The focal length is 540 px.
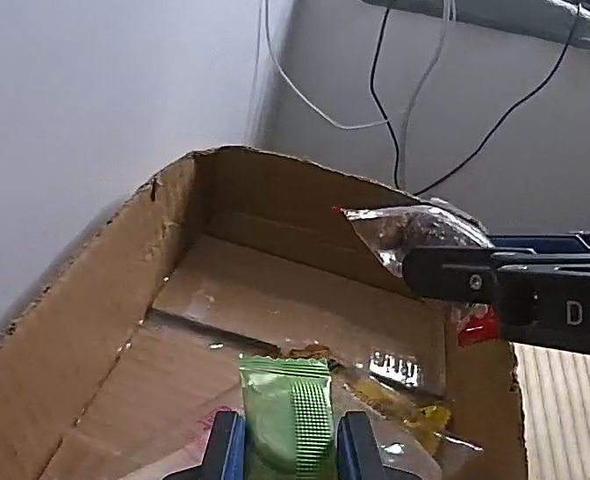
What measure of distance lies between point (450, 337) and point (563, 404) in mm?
79

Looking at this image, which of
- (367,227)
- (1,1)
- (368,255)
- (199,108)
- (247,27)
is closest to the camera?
(1,1)

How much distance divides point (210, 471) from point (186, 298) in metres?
0.187

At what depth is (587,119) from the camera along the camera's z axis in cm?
60.0

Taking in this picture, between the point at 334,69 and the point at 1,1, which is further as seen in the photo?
the point at 334,69

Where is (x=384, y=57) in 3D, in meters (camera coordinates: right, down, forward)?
(0.106, -0.220, 0.618)

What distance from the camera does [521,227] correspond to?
2.272 feet

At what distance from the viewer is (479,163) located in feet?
2.174

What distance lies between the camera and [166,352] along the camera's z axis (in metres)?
0.245

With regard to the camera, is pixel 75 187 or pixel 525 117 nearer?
pixel 75 187

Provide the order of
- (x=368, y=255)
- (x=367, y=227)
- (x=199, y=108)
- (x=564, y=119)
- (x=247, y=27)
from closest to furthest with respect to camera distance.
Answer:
(x=367, y=227) → (x=368, y=255) → (x=199, y=108) → (x=247, y=27) → (x=564, y=119)

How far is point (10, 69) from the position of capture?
0.482 ft

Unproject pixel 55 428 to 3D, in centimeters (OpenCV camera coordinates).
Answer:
(-9.3, 7.2, 18.6)

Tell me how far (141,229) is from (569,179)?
1.939 feet

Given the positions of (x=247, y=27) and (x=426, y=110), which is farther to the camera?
(x=426, y=110)

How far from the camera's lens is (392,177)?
0.692m

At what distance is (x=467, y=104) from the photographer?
628 millimetres

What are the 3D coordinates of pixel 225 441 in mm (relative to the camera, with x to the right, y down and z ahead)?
(-14, 41, 103)

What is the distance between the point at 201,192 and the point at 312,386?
0.201m

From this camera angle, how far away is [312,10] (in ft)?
1.998

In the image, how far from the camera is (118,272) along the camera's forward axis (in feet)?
0.753

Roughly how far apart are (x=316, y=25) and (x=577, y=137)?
355 millimetres

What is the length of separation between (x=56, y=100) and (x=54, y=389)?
4.27 inches
